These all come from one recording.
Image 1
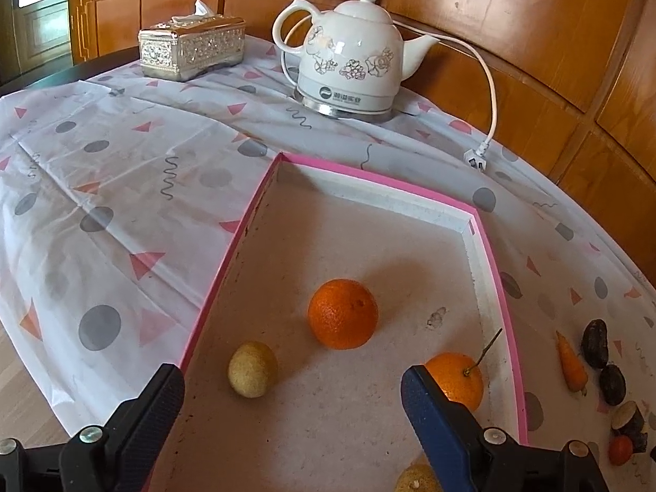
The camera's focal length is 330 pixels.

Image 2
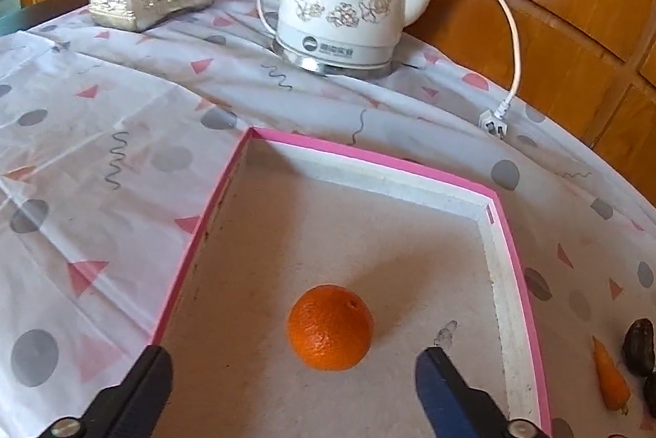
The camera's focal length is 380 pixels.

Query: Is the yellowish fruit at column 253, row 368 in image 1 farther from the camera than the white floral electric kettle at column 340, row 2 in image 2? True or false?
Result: false
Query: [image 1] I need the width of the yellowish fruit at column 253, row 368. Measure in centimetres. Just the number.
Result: 2.5
